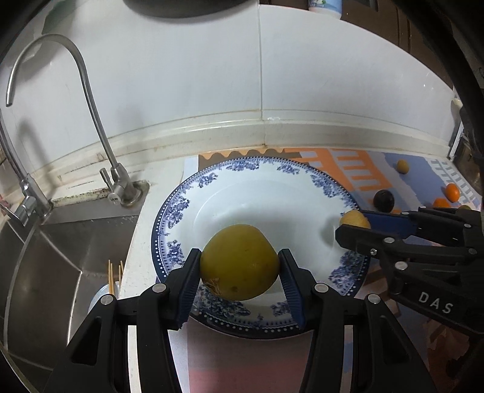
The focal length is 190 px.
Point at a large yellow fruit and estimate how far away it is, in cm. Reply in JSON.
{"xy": [240, 262], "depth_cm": 9.4}
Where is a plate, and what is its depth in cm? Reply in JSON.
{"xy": [328, 184], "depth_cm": 21.1}
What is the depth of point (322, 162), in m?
0.263
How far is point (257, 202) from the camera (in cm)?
20.7
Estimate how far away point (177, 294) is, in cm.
7.2
